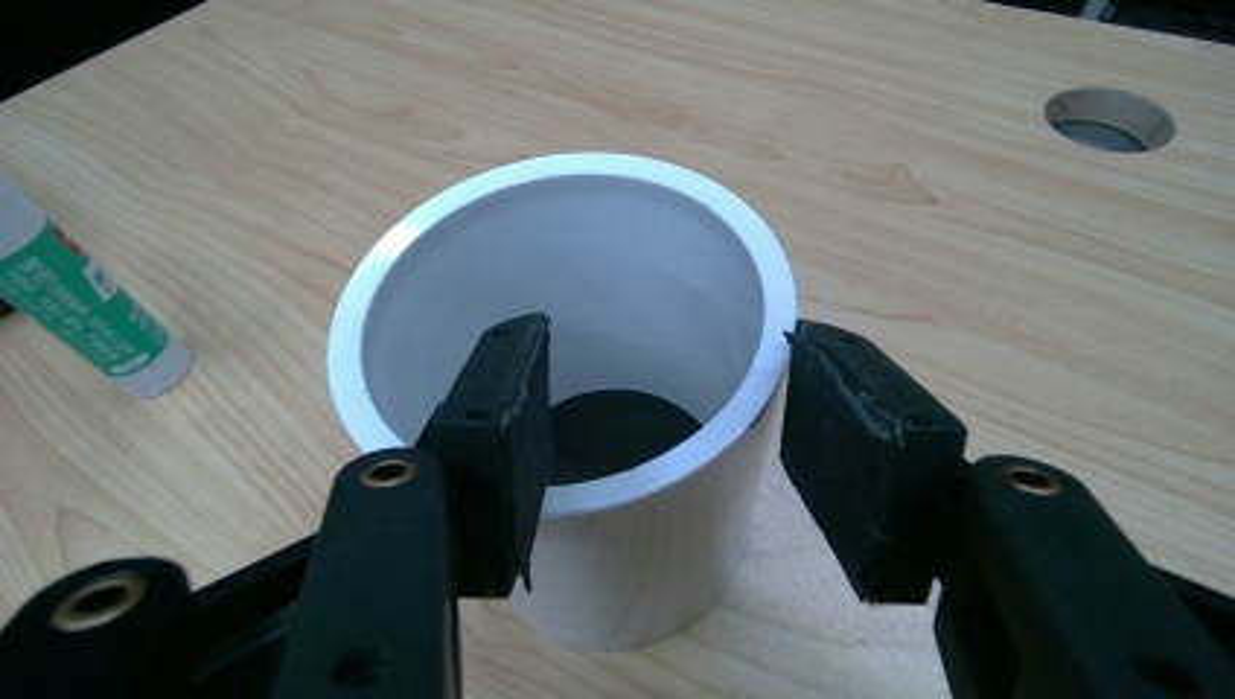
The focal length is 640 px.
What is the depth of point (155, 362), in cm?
22.9
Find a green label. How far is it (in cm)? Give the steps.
Location: (88, 298)
Opposite edges: (56, 333), (107, 277)
Apparent size = sqrt((107 - 56)**2 + (333 - 277)**2) = 76 px
Real size ~ 2.3 cm
Distance = focal length * real size / apparent size = 640 * 2.3 / 76 = 19.4 cm
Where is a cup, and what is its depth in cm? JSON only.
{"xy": [584, 263], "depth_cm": 16.7}
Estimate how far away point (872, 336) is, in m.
0.22
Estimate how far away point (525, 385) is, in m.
0.09
